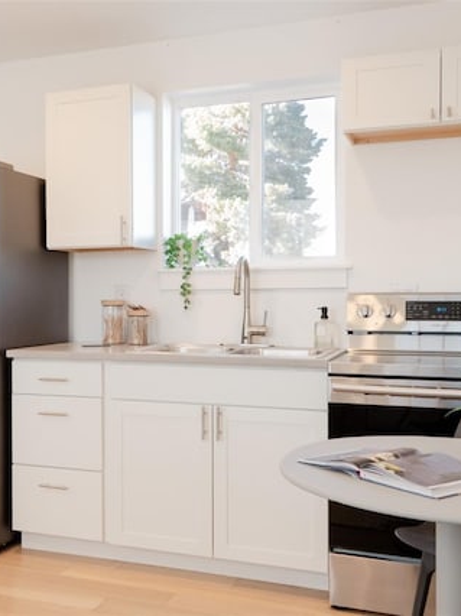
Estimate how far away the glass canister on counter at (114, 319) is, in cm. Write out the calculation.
Endpoints: (113, 299), (114, 345)
Actual size ~ 22.4 cm
Size in the image = sqrt((114 - 113)**2 + (345 - 299)**2) = 46 px
Focal length ~ 720 px
Distance from the camera = focal length * actual size / size in the image = 720 * 22.4 / 46 = 350.6 cm
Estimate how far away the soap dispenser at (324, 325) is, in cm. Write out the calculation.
Endpoints: (323, 305), (324, 350)
Actual size ~ 19.6 cm
Size in the image = sqrt((324 - 323)**2 + (350 - 305)**2) = 45 px
Distance from the camera = focal length * actual size / size in the image = 720 * 19.6 / 45 = 313.6 cm
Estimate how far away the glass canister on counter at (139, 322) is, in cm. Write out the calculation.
Endpoints: (138, 304), (138, 345)
Actual size ~ 19.7 cm
Size in the image = 345 - 304 = 41 px
Distance from the camera = focal length * actual size / size in the image = 720 * 19.7 / 41 = 346.0 cm
